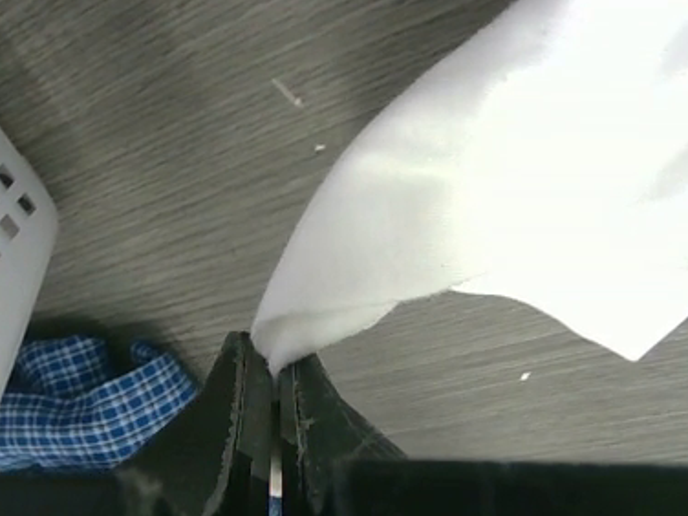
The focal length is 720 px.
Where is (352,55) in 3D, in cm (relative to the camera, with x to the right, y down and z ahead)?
(0.2, -5.2, 18.5)

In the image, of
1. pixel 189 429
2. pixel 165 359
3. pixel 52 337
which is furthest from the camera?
pixel 52 337

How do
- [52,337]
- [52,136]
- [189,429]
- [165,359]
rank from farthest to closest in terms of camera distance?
[52,337] > [165,359] > [52,136] > [189,429]

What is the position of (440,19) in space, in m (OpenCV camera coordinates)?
(0.023, -0.058, 0.176)

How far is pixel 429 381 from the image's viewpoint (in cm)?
24.9

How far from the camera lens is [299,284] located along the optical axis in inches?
5.33

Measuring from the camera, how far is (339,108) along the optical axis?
19.5 cm

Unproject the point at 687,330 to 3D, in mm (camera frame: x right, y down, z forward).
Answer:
(99, 21, 215)

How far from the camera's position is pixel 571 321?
20.6 cm

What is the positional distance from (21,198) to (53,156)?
0.020 m

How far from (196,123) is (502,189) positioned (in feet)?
0.327

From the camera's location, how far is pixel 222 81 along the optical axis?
19.6 centimetres

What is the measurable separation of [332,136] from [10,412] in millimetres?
150

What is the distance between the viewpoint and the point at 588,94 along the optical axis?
0.443ft

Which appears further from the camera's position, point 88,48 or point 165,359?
point 165,359

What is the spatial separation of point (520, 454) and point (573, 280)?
0.319 feet

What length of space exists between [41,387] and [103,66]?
12.1cm

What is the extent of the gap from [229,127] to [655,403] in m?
0.159

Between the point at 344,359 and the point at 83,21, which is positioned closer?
the point at 83,21

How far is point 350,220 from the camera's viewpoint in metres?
0.135

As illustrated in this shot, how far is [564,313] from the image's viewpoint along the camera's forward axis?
20.4 centimetres

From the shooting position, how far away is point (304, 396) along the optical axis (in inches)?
4.06

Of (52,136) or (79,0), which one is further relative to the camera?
(52,136)
